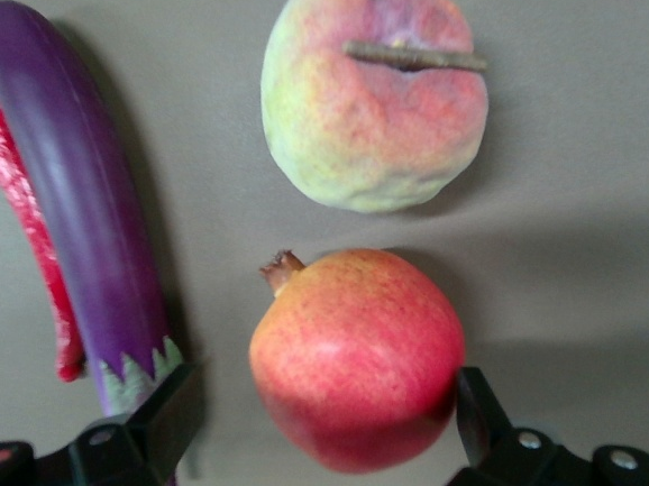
(1) Say the move that gets the fingers lined up with the pomegranate near (357, 342). Use cm.
Solution: Right by 0.9 centimeters, up by 2.6 centimeters.
(2) If the gripper were to line up with the peach near (371, 137), would it shift left or right?
Solution: Right.
(3) wrist view, fingers at the peach near (371, 137), up or down?
Solution: Up.
